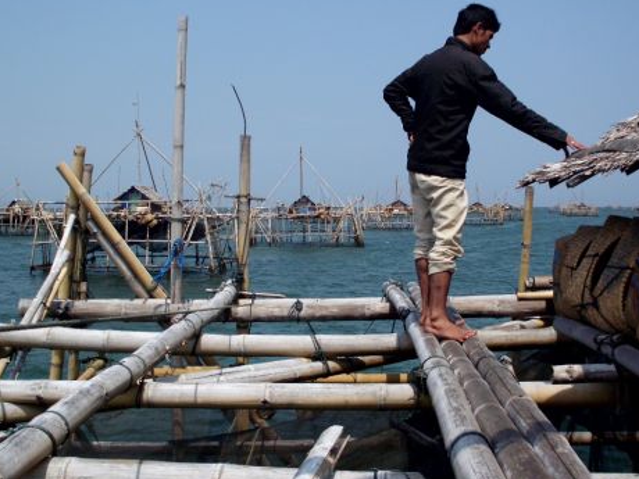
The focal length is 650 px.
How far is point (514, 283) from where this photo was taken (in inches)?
1092

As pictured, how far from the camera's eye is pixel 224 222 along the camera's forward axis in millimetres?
35202

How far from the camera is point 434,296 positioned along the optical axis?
14.5 feet

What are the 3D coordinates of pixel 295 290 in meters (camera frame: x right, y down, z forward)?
(-0.99, 2.08, 26.26)

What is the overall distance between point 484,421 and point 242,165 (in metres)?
5.82

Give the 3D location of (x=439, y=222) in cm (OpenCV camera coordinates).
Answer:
(81, -11, 438)

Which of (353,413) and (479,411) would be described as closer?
(479,411)

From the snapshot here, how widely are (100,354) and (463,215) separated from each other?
4128 mm

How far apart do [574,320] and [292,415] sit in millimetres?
3304

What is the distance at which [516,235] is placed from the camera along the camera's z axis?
242 ft

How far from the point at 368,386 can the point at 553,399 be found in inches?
44.6

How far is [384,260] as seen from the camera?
137 ft

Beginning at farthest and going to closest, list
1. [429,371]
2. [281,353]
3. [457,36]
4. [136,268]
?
[136,268] > [281,353] > [457,36] > [429,371]

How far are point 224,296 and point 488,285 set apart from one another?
22864mm

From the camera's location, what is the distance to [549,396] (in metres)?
4.02

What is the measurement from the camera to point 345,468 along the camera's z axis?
14.9 ft

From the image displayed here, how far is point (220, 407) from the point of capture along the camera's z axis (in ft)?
13.2

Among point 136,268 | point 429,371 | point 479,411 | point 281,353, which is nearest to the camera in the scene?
point 479,411

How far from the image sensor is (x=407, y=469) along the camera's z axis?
4339 millimetres

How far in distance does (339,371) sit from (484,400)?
2.21 metres

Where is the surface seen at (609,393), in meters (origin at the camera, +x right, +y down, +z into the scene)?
(1.81, 0.96, 4.10)

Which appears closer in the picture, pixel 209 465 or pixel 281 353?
pixel 209 465

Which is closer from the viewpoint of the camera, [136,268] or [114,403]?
[114,403]
